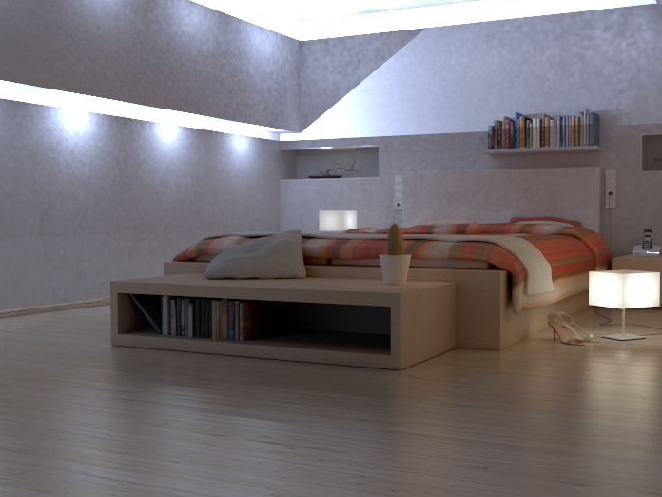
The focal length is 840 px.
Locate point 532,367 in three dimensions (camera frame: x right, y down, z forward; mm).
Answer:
(814, 479, 3376)

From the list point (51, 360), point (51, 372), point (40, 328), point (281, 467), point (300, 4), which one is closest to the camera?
point (281, 467)

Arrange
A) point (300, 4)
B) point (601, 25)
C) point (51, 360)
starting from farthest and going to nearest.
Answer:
point (300, 4) → point (601, 25) → point (51, 360)

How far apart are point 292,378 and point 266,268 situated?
1.01 metres

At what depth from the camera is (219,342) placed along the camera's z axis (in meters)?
3.73

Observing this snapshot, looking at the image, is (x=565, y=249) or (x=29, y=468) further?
(x=565, y=249)

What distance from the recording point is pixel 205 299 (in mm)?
3887

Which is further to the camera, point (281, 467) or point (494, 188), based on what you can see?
point (494, 188)

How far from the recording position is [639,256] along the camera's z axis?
5.85m

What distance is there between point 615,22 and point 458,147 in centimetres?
156

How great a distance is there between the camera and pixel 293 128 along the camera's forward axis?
762cm

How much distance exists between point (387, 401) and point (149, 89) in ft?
12.6

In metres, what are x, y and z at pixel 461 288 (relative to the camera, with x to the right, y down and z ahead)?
(0.60, 0.19, 3.86)

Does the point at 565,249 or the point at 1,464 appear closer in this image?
the point at 1,464

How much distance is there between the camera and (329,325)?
13.4ft

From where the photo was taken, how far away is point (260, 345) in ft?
11.9

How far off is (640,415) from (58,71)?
4049mm

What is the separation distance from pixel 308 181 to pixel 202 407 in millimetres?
5149

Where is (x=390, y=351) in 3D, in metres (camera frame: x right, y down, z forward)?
(0.24, 0.42, 3.44)

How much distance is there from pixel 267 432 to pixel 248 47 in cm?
511

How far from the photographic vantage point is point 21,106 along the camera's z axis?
206 inches

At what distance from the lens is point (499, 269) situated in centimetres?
393

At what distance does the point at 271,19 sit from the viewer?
23.9 ft
